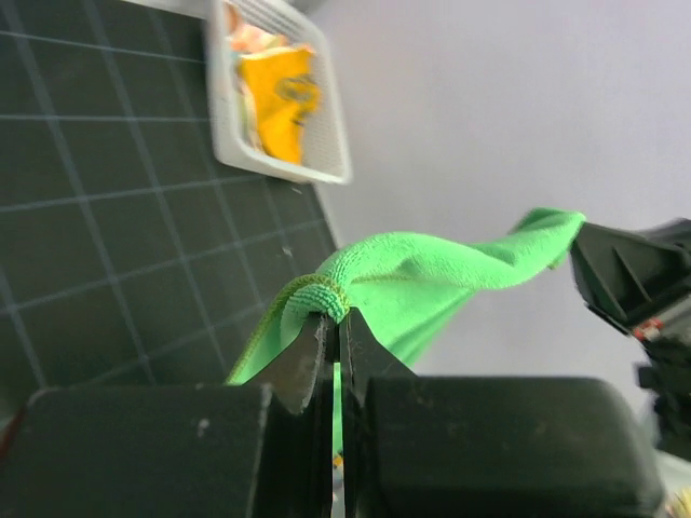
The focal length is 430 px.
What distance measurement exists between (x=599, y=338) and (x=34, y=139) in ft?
2.90

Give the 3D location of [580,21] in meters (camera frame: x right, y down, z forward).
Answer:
(0.347, -0.357, 0.622)

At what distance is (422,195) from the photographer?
2.749 ft

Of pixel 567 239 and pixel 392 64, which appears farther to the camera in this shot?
pixel 392 64

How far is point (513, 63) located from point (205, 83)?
1.704 ft

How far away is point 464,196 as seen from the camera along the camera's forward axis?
79.1cm

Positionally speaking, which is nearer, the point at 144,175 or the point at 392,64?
the point at 144,175

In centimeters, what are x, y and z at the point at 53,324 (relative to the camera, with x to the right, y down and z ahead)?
(-33.0, 7.1, 47.3)

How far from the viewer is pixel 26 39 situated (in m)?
0.53

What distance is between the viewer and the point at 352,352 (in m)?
0.10

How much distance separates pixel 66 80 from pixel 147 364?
15.23 inches

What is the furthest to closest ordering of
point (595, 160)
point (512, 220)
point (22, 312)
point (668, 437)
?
point (512, 220)
point (595, 160)
point (22, 312)
point (668, 437)

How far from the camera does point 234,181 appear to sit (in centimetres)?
72.7

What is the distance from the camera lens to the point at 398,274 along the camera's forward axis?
0.18 m

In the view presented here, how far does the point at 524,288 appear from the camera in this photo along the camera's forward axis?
771mm

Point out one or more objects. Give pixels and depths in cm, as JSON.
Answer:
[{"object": "white basket", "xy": [224, 97], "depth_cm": 65.6}]

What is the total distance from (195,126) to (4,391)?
1.486 feet

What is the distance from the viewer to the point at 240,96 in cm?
73.1
